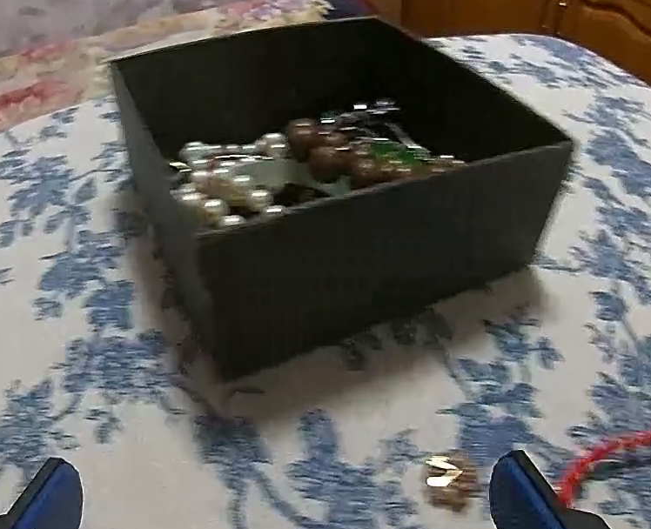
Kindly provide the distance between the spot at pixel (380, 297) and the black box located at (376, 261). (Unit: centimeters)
1.8 cm
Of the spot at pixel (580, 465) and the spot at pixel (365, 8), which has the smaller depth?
The spot at pixel (580, 465)
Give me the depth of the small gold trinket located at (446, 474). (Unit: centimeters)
13.6 cm
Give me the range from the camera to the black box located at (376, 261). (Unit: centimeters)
14.9 cm
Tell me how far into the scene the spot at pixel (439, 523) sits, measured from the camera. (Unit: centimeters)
12.5 cm
